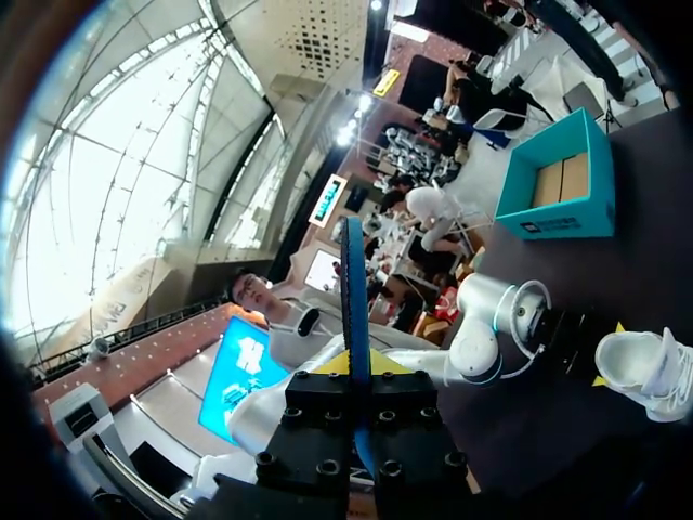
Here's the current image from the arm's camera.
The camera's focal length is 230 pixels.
Looking at this photo, is the spot at pixel 298,82 or the spot at pixel 454,430 farther from where the picture was taken?
the spot at pixel 298,82
What's the camera depth reading for the spot at pixel 267,137 in m?
5.05m
How do the spot at pixel 290,174 and the spot at pixel 187,384 compare, which is closer to the camera?
the spot at pixel 187,384
Quick sanity check: the spot at pixel 174,348 more than 1.3m out from the camera?
yes
